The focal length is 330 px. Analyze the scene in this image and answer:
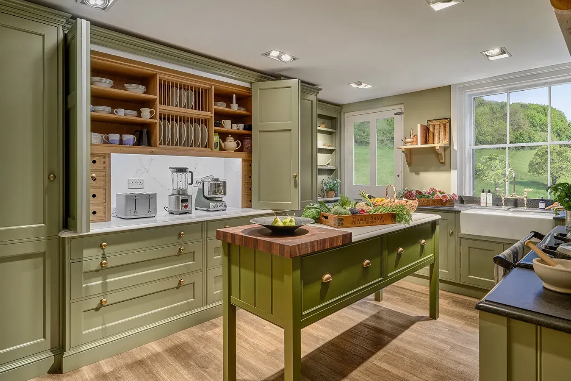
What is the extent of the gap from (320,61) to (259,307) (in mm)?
2594

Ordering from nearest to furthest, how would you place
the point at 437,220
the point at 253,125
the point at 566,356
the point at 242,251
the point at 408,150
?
the point at 566,356
the point at 242,251
the point at 437,220
the point at 253,125
the point at 408,150

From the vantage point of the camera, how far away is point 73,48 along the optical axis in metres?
2.23

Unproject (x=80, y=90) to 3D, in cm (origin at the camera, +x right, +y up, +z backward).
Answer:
(-132, 65, -213)

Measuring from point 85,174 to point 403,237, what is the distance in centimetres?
229

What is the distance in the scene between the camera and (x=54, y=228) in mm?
2255

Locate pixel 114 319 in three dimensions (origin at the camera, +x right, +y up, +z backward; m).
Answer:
(-1.28, -0.96, -2.46)

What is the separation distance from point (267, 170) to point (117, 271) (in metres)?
1.83

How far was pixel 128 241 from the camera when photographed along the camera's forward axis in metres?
2.52

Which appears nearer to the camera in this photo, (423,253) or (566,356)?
(566,356)

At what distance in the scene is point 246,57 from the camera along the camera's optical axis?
333 centimetres

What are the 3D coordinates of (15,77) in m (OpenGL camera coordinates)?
(-1.74, 0.73, -2.12)

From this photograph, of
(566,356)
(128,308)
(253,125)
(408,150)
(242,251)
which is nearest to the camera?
(566,356)

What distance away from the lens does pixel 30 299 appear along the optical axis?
2160mm

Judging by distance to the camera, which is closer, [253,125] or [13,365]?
[13,365]

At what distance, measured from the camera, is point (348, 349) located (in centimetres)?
250

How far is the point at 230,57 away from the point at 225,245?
2101mm

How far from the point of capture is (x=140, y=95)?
286cm

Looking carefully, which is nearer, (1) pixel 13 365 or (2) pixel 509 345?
(2) pixel 509 345

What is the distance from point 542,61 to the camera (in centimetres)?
346

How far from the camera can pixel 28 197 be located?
216 cm

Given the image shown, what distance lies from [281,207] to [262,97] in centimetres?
124

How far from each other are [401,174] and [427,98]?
1.10m
